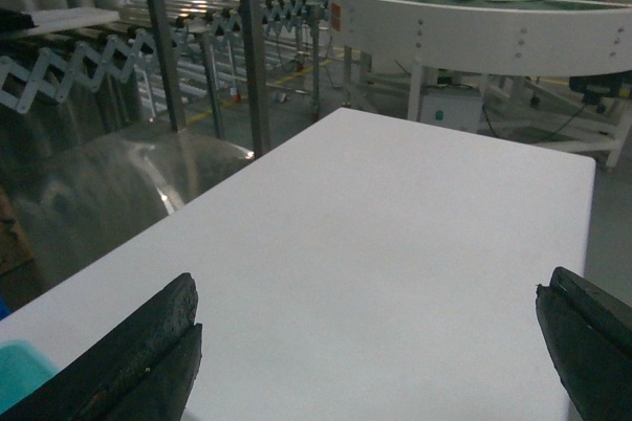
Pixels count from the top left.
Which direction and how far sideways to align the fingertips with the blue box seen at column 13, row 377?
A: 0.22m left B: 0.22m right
A
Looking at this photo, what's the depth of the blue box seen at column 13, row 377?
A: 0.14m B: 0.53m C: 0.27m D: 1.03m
C
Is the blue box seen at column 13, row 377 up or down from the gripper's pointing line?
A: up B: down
B
